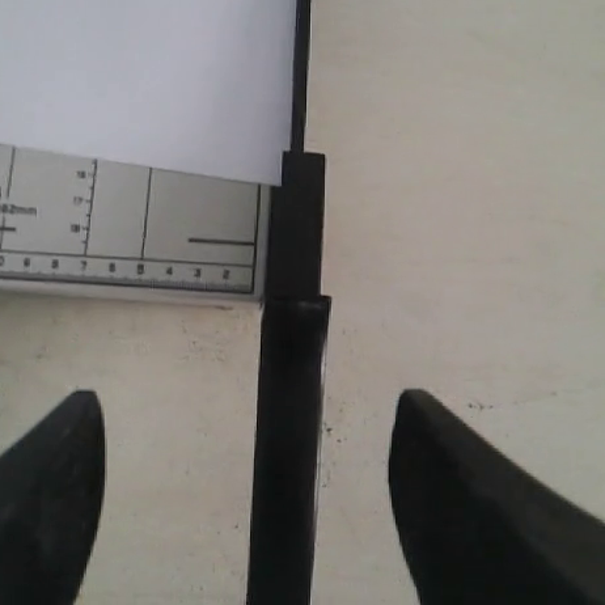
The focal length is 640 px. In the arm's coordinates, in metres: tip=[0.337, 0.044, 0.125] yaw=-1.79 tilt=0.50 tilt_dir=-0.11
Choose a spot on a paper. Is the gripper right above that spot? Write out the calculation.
Paper: at (147, 71)
Spot straight below the gripper: (249, 432)
Gap right in the picture ≈ -0.044 m
Gap up in the picture ≈ 0.119 m
Picture right, in the arm's axes = (cos(yaw), sin(yaw)) = (cos(-1.79), sin(-1.79)) = (-0.217, -0.976)
Picture up, in the arm's axes = (-sin(yaw), cos(yaw)) = (0.976, -0.217)
Move = gap right × picture right + gap up × picture up = -0.044 × (-0.217, -0.976) + 0.119 × (0.976, -0.217) = (0.126, 0.017) m
New position = tip + move = (0.337, 0.044) + (0.126, 0.017) = (0.463, 0.061) m
Length of the move = √(0.126² + 0.017²) = 0.127 m
Lined up (within 0.02 m)? 0.127 ≥ 0.02, so no
